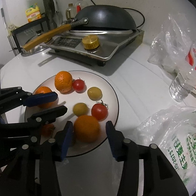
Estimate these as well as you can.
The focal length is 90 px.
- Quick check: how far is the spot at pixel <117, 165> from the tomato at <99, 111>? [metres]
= 0.094
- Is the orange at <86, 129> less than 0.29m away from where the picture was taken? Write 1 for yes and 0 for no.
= 1
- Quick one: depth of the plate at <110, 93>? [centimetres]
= 16.9
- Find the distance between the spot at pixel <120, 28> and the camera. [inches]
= 10.3
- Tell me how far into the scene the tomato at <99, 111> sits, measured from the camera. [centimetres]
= 14.5
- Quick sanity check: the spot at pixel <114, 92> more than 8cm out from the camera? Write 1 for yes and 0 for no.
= 1
